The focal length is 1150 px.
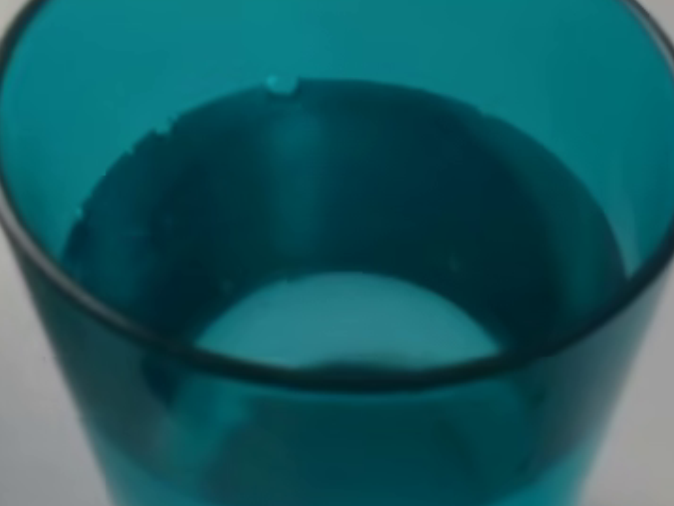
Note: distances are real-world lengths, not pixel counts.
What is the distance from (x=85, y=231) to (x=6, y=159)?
0.029 m

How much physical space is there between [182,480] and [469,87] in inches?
2.75

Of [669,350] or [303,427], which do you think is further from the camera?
[669,350]

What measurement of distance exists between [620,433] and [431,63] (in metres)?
0.090

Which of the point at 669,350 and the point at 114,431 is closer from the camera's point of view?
the point at 114,431

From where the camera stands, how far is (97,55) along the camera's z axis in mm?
137

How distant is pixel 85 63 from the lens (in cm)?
13.5

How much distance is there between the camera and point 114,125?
144mm

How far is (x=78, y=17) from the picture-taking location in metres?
0.131

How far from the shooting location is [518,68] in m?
0.152

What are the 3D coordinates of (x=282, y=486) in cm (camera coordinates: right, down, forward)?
(-0.5, 2.3, 11.2)

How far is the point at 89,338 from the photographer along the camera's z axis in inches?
4.07

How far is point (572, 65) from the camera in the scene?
14.7 cm

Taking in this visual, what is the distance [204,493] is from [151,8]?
0.058 metres

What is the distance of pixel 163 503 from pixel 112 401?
0.062 feet

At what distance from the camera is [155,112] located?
0.150 meters

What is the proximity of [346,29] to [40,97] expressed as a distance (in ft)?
0.145

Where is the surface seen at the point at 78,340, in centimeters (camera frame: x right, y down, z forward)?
(-2.3, 0.8, 10.6)

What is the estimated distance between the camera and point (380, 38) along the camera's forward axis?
0.156 m

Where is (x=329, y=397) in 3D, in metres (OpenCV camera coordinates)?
(-0.001, 0.012, 0.096)
